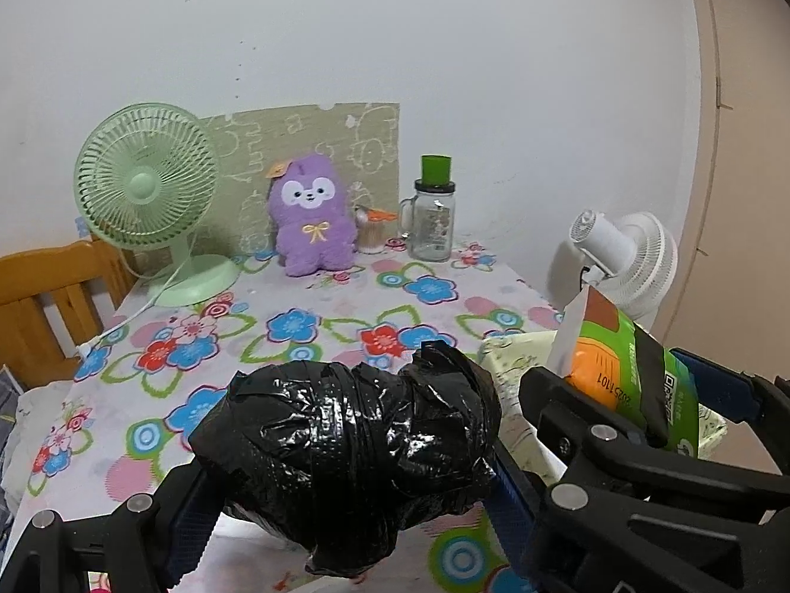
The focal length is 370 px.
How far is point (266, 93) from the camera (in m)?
0.549
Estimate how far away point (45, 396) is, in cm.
48.6
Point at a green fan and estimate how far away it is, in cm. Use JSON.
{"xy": [146, 170], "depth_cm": 38.5}
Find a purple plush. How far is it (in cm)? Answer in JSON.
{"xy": [307, 204], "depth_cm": 58.2}
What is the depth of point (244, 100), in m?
0.547
